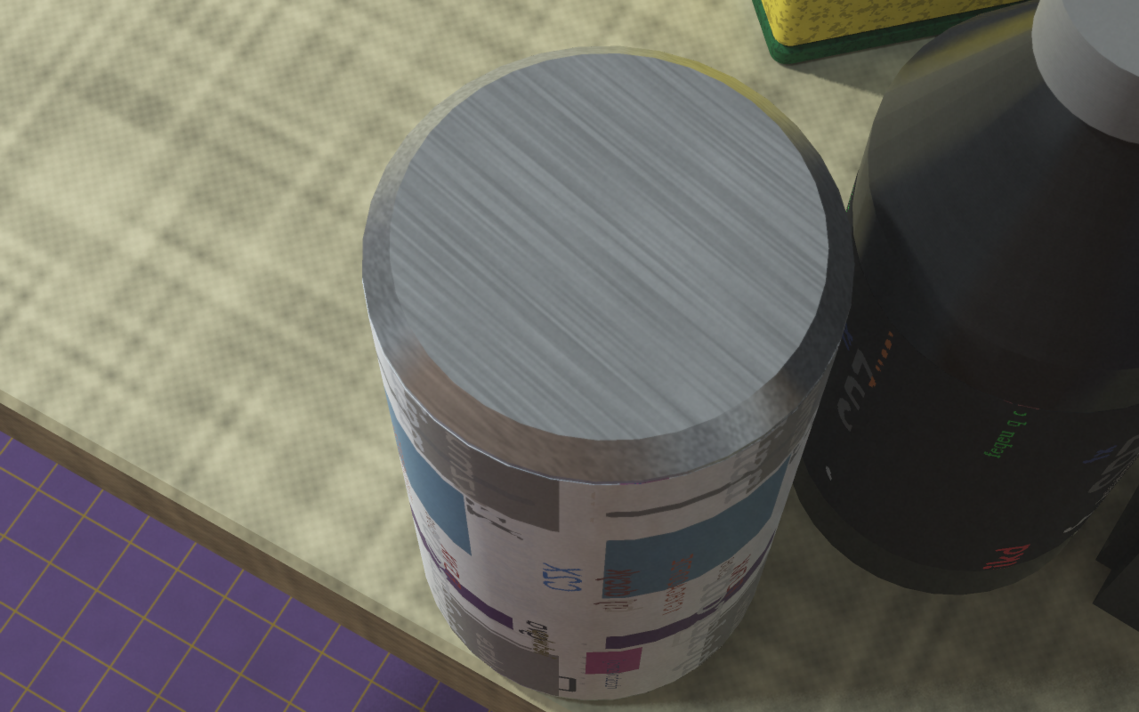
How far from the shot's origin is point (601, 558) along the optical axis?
0.252 m

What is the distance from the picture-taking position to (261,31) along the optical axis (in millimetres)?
394

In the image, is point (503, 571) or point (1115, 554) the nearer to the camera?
point (503, 571)

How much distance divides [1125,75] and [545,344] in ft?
0.256

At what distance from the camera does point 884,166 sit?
256 millimetres

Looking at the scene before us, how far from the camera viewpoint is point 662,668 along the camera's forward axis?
0.316m

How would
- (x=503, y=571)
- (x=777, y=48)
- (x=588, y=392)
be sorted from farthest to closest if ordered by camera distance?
(x=777, y=48) → (x=503, y=571) → (x=588, y=392)

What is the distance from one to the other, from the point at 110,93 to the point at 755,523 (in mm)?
194

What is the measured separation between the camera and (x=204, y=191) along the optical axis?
14.85 inches

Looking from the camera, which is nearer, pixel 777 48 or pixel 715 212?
pixel 715 212

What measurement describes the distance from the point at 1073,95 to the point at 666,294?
0.057 metres

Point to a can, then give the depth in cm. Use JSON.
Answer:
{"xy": [602, 355], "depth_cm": 22.7}

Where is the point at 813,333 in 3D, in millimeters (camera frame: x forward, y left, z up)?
(230, -32, 3)

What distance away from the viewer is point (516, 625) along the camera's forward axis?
0.961 ft

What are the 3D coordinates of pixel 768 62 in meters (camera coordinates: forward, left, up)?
(0.392, -0.044, 0.065)

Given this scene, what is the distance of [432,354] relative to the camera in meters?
0.227

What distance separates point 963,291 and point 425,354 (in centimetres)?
7.6

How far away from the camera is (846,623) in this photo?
0.339 metres
